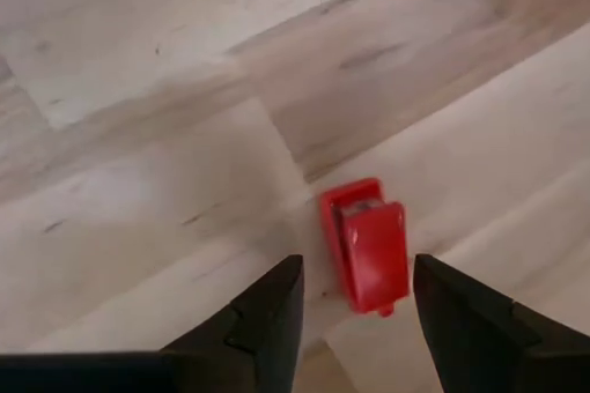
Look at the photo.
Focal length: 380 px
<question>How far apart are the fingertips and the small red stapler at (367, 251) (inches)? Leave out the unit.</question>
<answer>0.3</answer>
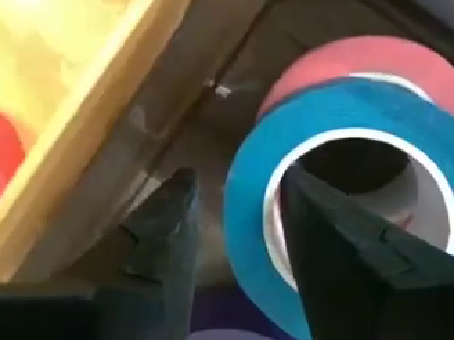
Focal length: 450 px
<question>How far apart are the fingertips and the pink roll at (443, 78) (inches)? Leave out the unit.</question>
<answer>2.1</answer>
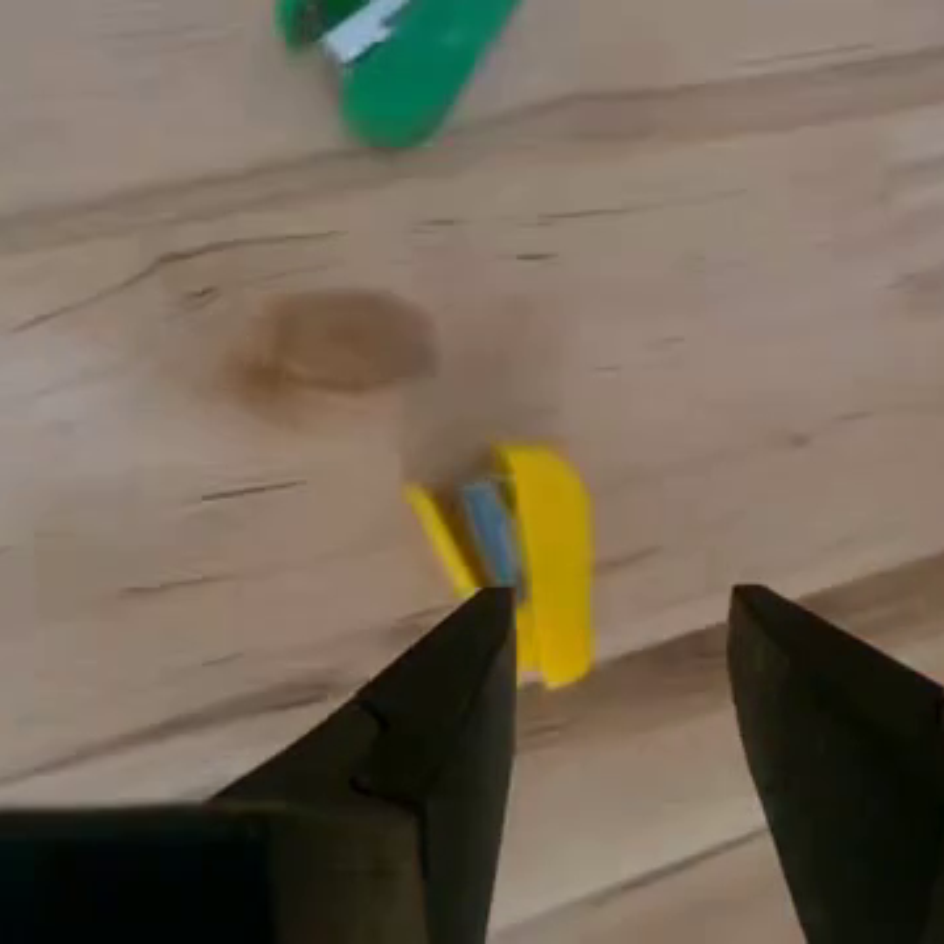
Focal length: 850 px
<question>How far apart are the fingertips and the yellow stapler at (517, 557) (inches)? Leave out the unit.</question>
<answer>1.3</answer>
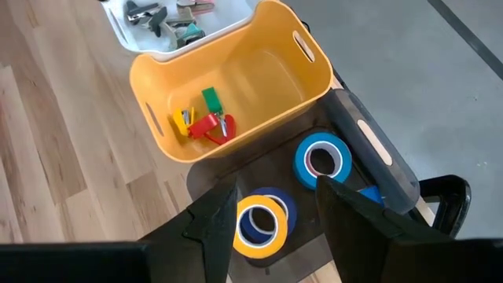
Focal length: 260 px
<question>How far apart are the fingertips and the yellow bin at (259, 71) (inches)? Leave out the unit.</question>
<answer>11.0</answer>
